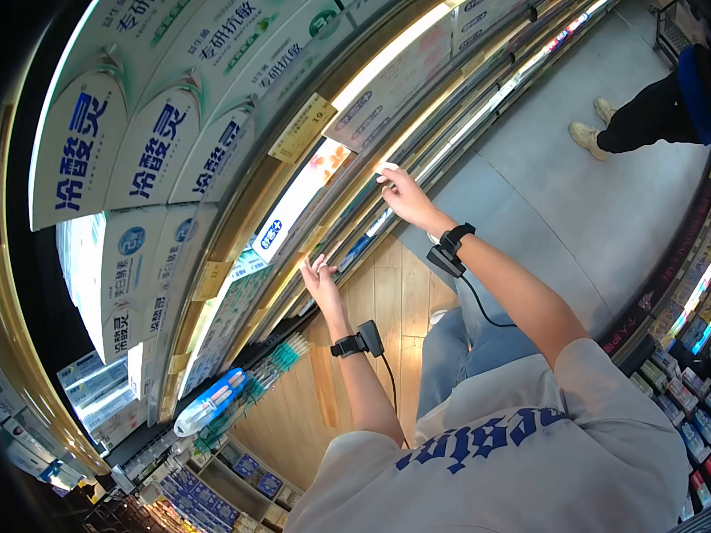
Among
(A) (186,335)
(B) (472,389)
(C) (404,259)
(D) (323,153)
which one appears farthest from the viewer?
(C) (404,259)

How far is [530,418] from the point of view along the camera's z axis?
0.221 meters

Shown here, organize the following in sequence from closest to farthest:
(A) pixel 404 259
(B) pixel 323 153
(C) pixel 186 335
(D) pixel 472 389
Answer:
(C) pixel 186 335 < (B) pixel 323 153 < (D) pixel 472 389 < (A) pixel 404 259

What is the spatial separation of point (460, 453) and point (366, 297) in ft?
4.029

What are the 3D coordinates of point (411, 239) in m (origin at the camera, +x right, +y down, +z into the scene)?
(0.275, -0.131, 1.315)

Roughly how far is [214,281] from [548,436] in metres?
0.390

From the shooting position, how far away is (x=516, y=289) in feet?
1.032

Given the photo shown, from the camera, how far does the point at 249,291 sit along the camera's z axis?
0.472 metres

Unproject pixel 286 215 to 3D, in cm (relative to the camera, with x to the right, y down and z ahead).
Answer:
(-11.2, -8.2, 43.1)

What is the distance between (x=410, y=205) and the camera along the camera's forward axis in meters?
0.441

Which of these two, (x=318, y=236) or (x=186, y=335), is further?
(x=318, y=236)

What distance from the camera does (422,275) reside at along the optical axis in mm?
1355

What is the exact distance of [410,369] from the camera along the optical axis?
1490 mm

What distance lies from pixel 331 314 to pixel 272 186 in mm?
317

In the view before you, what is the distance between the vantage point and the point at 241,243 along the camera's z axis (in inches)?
10.89

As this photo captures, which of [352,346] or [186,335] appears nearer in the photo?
[186,335]

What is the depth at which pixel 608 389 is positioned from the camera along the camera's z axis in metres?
0.151

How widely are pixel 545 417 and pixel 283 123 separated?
37.7cm

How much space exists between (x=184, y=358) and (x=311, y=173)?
35.4 centimetres

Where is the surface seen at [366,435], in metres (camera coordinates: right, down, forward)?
(0.011, 0.262, 0.368)

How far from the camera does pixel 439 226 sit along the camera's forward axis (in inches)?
16.67

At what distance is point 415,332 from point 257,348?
0.870 metres
